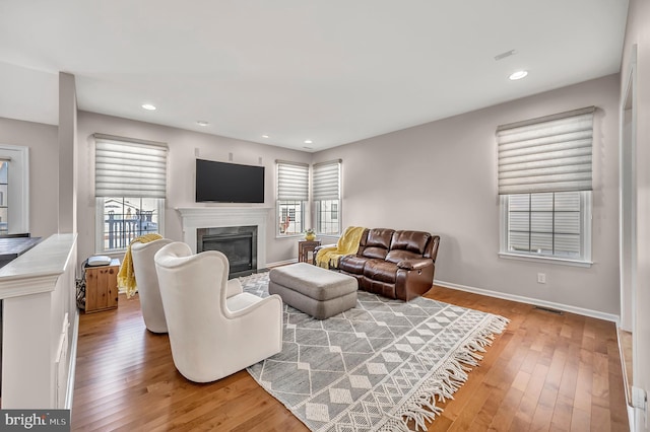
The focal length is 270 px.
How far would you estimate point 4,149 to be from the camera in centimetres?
361

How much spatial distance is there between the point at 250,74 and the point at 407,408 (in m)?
3.30

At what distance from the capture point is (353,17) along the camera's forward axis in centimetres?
208

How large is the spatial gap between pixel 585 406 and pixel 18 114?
21.4 feet

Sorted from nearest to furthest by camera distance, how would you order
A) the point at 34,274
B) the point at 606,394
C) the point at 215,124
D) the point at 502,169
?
the point at 34,274 < the point at 606,394 < the point at 502,169 < the point at 215,124

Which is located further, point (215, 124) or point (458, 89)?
point (215, 124)

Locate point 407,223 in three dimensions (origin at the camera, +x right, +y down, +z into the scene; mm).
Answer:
(1498, 138, 4914)

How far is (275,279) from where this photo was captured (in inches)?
142

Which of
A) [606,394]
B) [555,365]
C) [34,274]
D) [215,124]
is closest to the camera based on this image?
[34,274]

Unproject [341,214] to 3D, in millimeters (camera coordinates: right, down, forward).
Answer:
(378, -34, 6117)

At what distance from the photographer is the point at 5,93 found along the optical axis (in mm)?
3119

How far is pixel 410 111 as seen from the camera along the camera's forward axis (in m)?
4.07

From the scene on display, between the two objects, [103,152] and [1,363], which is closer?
[1,363]

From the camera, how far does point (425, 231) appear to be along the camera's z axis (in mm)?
4652

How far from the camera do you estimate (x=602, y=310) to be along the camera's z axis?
3088 millimetres

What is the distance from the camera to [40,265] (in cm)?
115

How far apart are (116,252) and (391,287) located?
4229 millimetres

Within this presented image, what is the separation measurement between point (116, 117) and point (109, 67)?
1733 millimetres

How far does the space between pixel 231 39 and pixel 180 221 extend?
11.2 ft

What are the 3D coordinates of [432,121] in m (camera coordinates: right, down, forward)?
(1.79, -1.59, 4.54)

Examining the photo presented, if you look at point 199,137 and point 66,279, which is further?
point 199,137

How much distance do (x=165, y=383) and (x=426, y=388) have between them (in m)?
1.89

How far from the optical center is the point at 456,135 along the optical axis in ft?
14.0
